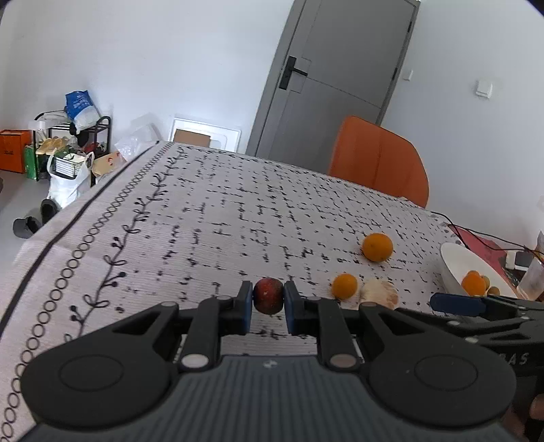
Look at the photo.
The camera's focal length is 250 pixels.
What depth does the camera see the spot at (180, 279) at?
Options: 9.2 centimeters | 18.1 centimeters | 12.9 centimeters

18.1 centimeters

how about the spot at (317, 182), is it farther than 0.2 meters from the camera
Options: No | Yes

Yes

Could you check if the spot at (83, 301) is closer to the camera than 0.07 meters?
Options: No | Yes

No

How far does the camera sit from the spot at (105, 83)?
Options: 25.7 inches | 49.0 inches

49.0 inches

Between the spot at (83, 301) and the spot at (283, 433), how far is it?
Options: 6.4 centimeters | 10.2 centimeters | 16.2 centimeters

16.2 centimeters

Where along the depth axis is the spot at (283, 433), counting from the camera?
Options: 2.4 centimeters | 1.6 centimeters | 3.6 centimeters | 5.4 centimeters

3.6 centimeters

